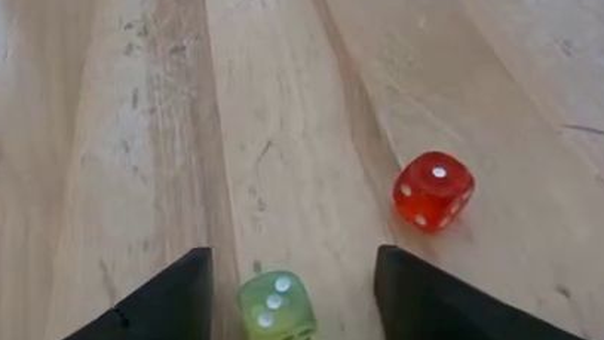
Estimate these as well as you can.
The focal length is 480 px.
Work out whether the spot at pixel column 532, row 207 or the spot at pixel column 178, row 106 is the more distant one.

spot at pixel column 178, row 106

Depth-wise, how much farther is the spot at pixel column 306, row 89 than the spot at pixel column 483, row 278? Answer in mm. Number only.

51

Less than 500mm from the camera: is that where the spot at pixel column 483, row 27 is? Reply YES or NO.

YES.

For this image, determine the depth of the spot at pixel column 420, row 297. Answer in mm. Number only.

86

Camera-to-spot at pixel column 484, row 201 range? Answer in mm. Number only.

135

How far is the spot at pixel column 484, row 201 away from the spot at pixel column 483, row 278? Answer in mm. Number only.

25

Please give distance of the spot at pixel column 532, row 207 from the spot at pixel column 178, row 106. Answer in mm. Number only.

114

